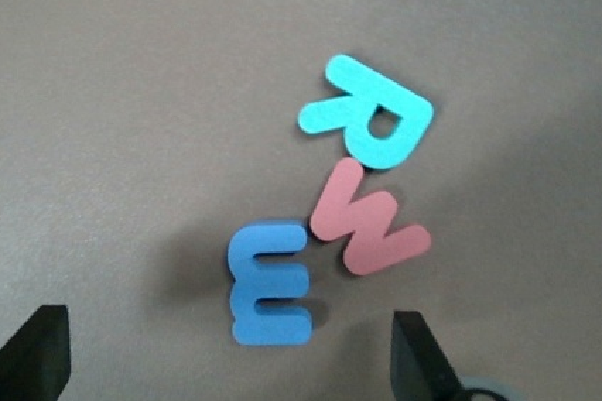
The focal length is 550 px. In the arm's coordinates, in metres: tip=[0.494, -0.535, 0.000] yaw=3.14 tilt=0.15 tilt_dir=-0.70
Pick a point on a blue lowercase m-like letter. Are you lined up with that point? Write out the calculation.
Blue lowercase m-like letter: pixel (259, 325)
Spot straight below the gripper: (232, 335)
Gap right in the image ≈ 0.008 m
Gap up in the image ≈ 0.003 m
Image right, in the arm's axes = (cos(yaw), sin(yaw)) = (cos(3.14), sin(3.14)) = (-1.000, 0.002)
Image up, in the arm's axes = (-sin(yaw), cos(yaw)) = (-0.002, -1.000)
Move = gap right × image right + gap up × image up = 0.008 × (-1.000, 0.002) + 0.003 × (-0.002, -1.000) = (-0.008, -0.003) m
Goal = tip + move = (0.494, -0.535) + (-0.008, -0.003) = (0.486, -0.538) m
Length of the move = √((-0.008)² + (-0.003)²) = 0.009 m
Lined up (within 0.02 m)? 0.009 < 0.02, so yes
